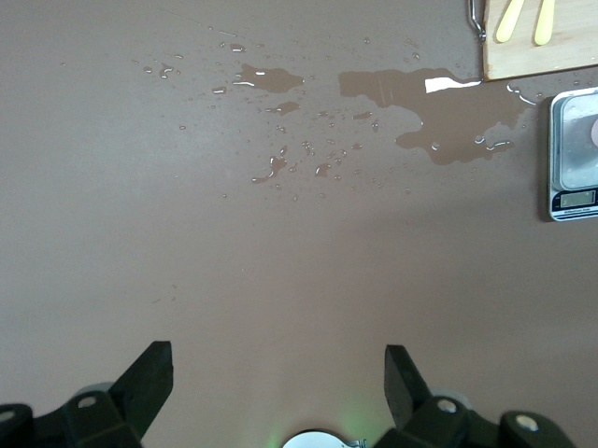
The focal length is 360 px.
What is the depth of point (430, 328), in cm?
65.9
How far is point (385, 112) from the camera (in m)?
0.575
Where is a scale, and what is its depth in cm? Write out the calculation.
Position in the image: (574, 109)
Edge pixels: (573, 91), (573, 218)
Apparent span = 218 - 91 = 127 px
Real span ≈ 20.0 cm
Depth = focal length × real span / apparent span = 360 × 20.0 / 127 = 56.7 cm
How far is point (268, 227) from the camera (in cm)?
61.9
